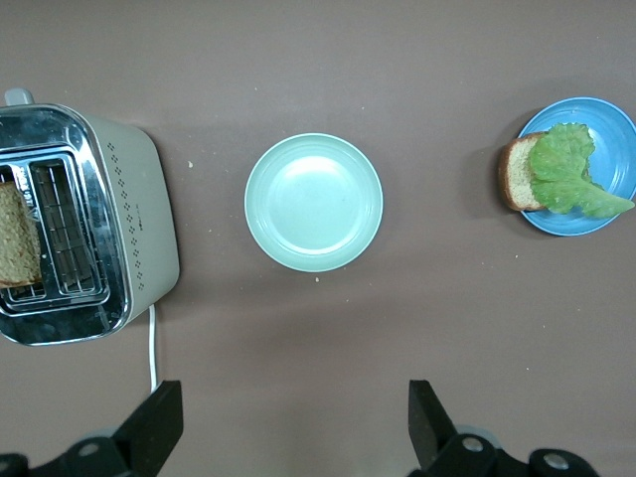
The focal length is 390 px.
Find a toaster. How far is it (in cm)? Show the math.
Pixel: (86, 174)
Edges: (89, 115), (89, 339)
Size in the image = 339 - 115 = 224 px
Actual size ≈ 23.7 cm
Distance from the camera = focal length × actual size / size in the image = 390 × 23.7 / 224 = 41.3 cm
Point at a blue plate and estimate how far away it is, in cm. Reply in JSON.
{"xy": [612, 131], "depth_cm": 56.2}
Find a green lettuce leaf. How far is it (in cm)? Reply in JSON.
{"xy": [561, 183], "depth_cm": 52.9}
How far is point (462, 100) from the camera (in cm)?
55.9
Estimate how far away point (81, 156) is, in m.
0.382
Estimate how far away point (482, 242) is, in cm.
59.4
